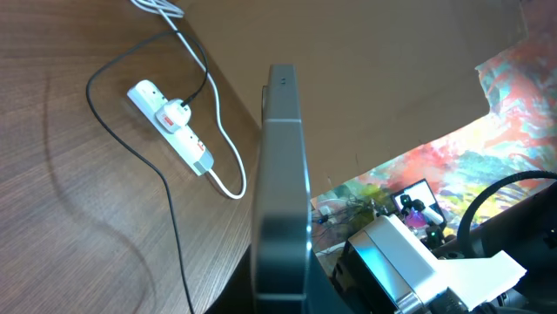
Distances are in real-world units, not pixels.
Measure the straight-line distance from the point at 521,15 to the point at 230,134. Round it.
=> 32 inches
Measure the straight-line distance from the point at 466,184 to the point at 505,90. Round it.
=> 31 inches
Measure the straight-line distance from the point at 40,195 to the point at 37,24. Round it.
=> 11 inches
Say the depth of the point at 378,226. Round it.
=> 6 inches
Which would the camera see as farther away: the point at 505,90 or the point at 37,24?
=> The point at 505,90
